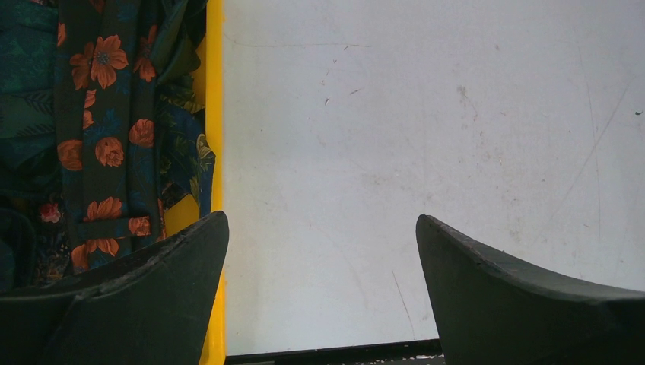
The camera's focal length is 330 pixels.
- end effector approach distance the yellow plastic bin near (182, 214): 8.9 centimetres
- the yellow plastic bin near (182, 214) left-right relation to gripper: Left
